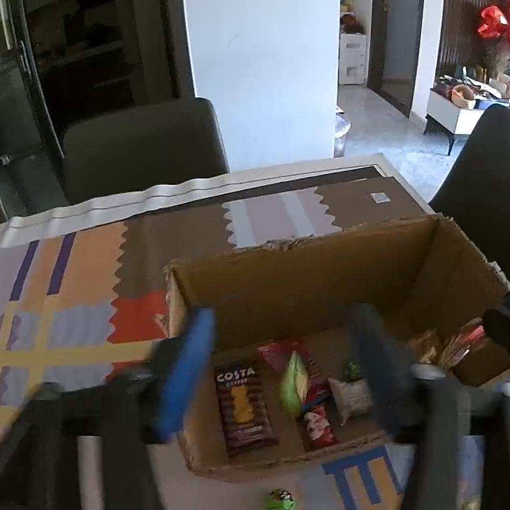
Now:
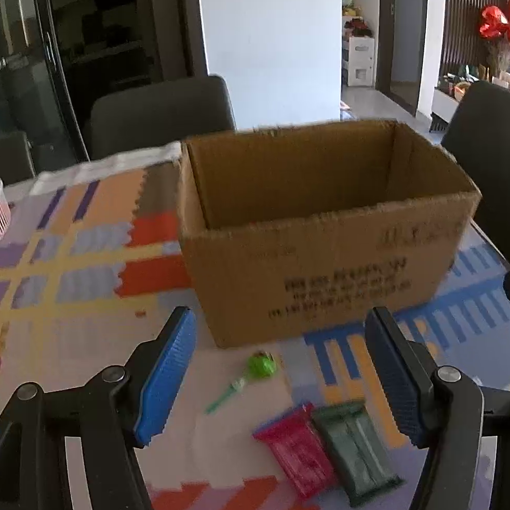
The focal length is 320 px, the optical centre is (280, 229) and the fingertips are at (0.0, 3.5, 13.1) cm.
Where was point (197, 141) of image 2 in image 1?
[185, 264]
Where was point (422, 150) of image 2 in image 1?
[470, 260]
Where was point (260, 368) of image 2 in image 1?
[280, 509]
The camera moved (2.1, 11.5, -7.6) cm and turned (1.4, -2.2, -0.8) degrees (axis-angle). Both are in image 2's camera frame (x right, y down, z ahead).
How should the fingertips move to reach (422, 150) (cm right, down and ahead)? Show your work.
Same point in image 1: (470, 260)
Lens distortion: too large to triangulate
Estimated depth ≈ 29.4 cm
Right of the camera ≈ 14.4 cm
Down from the camera ≈ -8.1 cm
From the fingertips = (right, down, depth) - fingertips = (14.4, -8.1, 29.4) - (0.0, 3.5, 13.1) = (14.4, -11.6, 16.3) cm
Between the fingers? no
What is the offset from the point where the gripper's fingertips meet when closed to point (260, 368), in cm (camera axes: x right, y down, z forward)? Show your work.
Same point in image 1: (280, 509)
Lens distortion: too large to triangulate
Estimated depth ≈ 25.7 cm
Right of the camera ≈ -1.7 cm
Down from the camera ≈ 11.9 cm
From the fingertips = (right, down, depth) - fingertips = (-1.7, 11.9, 25.7) - (0.0, 3.5, 13.1) = (-1.7, 8.4, 12.6) cm
Between the fingers? no
